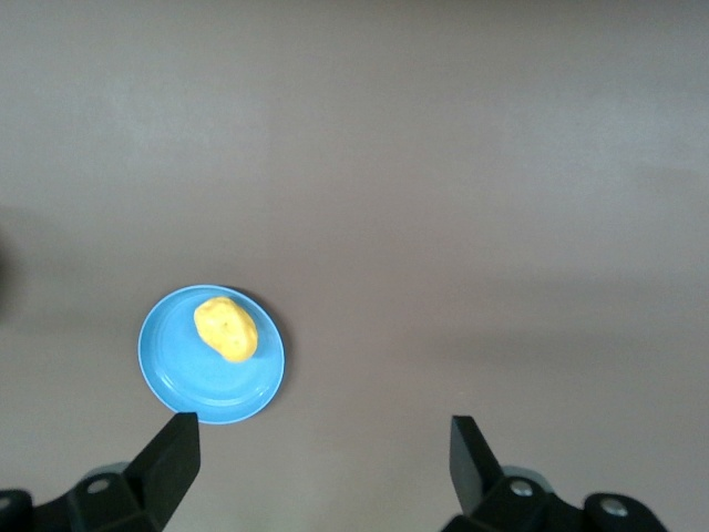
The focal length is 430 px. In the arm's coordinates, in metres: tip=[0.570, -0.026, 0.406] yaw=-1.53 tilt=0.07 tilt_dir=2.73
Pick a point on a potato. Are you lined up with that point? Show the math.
Potato: pixel (225, 330)
Where the gripper would land: (355, 257)
Offset right in the picture ≈ -0.162 m
Offset up in the picture ≈ -0.082 m
Picture right, in the arm's axes = (cos(yaw), sin(yaw)) = (cos(-1.53), sin(-1.53)) = (0.041, -0.999)
Picture up, in the arm's axes = (-sin(yaw), cos(yaw)) = (0.999, 0.041)
Move = offset right · picture right + offset up · picture up = -0.162 · (0.041, -0.999) + (-0.082) · (0.999, 0.041) = (-0.089, 0.158) m
Goal = tip + move = (0.570, -0.026) + (-0.089, 0.158) = (0.481, 0.132) m
Length of the move = √((-0.089)² + 0.158²) = 0.181 m
Lined up (within 0.02 m)? 0.181 ≥ 0.02, so no
